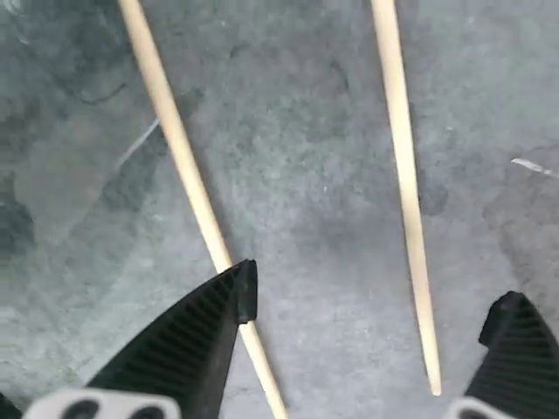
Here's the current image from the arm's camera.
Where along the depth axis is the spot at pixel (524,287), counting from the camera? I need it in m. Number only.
0.151

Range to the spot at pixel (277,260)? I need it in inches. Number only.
5.8

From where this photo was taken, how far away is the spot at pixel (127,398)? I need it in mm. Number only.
71

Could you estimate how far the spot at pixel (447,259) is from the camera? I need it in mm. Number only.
146

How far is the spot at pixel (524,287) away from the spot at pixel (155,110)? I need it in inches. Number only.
5.8

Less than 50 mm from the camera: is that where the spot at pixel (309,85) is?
No.

